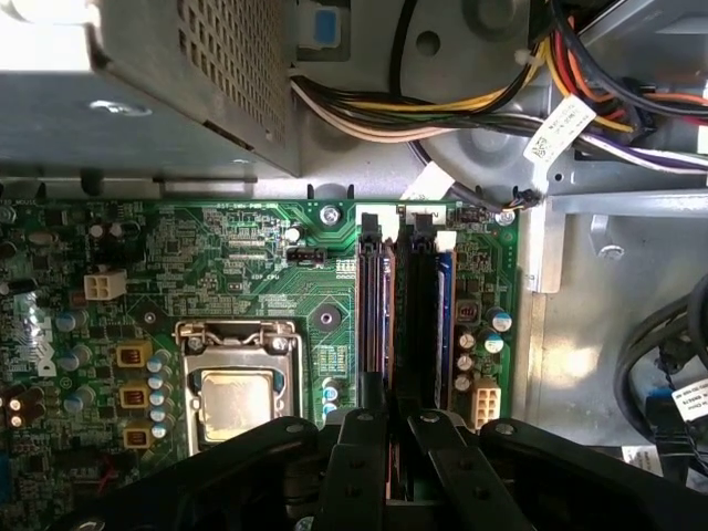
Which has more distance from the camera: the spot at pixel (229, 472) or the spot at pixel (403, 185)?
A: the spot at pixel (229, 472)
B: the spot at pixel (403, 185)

B

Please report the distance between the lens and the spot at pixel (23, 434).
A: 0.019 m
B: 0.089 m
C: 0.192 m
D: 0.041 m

C

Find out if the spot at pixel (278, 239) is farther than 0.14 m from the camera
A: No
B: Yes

B

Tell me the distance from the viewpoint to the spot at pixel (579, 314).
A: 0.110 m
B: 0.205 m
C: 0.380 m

B

